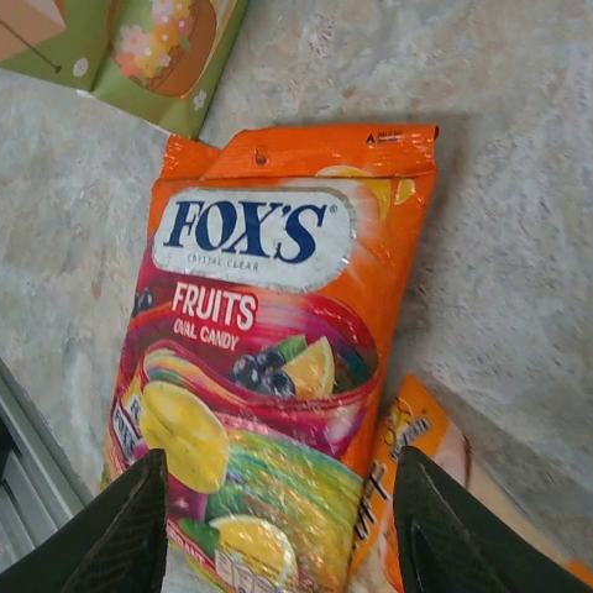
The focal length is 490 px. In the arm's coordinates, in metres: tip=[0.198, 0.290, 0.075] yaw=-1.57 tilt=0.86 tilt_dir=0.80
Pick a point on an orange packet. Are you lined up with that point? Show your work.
Orange packet: pixel (418, 413)
Going straight down, the gripper lands at: (404, 436)
Offset right in the picture: about 0.003 m
Offset up in the picture: about 0.006 m
Picture right, in the arm's axes = (cos(yaw), sin(yaw)) = (cos(-1.57), sin(-1.57)) = (0.001, -1.000)
Picture up, in the arm's axes = (-sin(yaw), cos(yaw)) = (1.000, 0.001)
Move = offset right * picture right + offset up * picture up = 0.003 * (0.001, -1.000) + 0.006 * (1.000, 0.001) = (0.006, -0.003) m
New position = tip + move = (0.198, 0.290) + (0.006, -0.003) = (0.204, 0.287) m
Distance to move = sqrt(0.006^2 + (-0.003)^2) = 0.007 m
Lined up (within 0.02 m)? 0.007 < 0.02, so yes
